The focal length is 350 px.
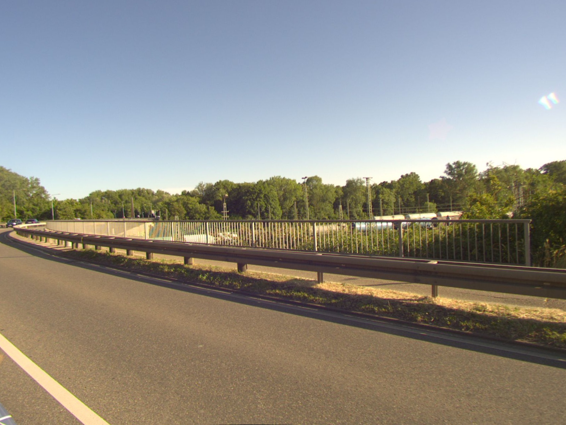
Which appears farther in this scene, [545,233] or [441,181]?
[441,181]

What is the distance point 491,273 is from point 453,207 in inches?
327

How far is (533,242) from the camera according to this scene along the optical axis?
24.3 ft

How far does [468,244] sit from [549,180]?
233 centimetres

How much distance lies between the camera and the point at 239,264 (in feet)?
30.2

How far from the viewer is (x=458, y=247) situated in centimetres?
844

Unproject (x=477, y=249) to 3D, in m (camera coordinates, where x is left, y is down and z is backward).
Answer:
(-4.20, 0.78, -8.02)

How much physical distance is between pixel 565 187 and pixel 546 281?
4906mm

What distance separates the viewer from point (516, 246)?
785 cm

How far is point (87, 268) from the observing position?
981cm

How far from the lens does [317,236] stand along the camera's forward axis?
10759 millimetres

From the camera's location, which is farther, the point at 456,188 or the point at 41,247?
the point at 41,247

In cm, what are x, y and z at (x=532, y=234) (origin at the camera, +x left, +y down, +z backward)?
(-526, 46, -793)

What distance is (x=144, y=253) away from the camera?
39.3ft

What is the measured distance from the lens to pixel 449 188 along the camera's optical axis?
13091mm

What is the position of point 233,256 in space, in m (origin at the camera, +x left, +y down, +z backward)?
(1.08, 0.93, -7.56)

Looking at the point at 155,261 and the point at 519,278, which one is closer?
the point at 519,278

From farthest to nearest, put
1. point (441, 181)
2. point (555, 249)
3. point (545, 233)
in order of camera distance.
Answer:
point (441, 181), point (545, 233), point (555, 249)

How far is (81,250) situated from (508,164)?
1541 centimetres

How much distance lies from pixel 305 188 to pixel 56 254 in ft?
94.2

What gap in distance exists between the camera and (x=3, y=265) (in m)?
10.8

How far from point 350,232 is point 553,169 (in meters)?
4.59

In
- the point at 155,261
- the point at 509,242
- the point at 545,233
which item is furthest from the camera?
the point at 155,261
